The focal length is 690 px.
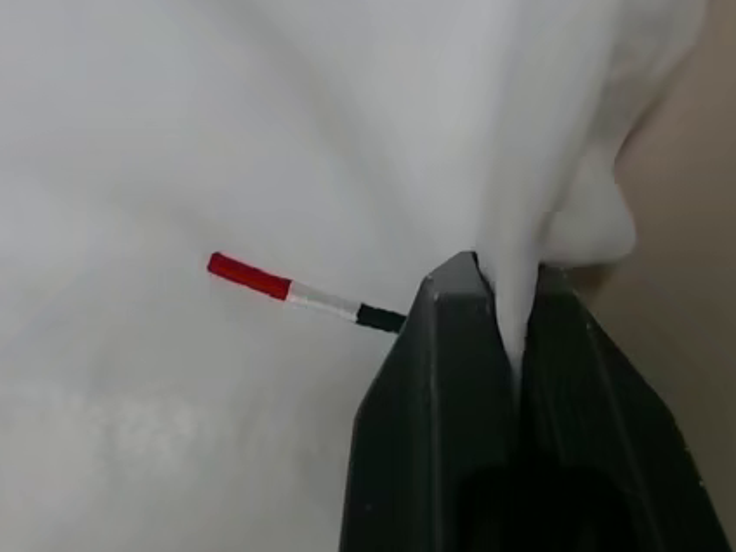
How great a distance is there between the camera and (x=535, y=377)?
0.07 metres

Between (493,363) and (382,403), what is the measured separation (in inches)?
0.46

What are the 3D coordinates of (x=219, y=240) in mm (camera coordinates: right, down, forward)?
(-23, -6, 109)

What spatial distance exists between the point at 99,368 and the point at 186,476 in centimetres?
2.2

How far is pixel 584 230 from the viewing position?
9.4cm

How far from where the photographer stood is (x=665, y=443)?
0.206ft

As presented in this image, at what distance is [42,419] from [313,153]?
0.06 meters

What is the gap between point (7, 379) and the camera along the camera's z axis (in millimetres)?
113

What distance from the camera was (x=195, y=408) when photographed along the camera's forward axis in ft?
0.35

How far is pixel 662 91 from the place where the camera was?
10.2 cm

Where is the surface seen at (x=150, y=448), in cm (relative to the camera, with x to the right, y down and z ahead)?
(-3.2, 2.6, 10.6)

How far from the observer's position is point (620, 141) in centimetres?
10.0

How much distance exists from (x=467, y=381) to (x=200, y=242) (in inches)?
2.29

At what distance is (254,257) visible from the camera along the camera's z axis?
4.22 inches

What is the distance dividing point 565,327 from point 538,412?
0.01 meters

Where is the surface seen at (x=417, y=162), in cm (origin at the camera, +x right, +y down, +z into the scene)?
(0.7, -1.7, 10.1)

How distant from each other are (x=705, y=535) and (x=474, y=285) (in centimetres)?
3.4

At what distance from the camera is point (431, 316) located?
0.241ft
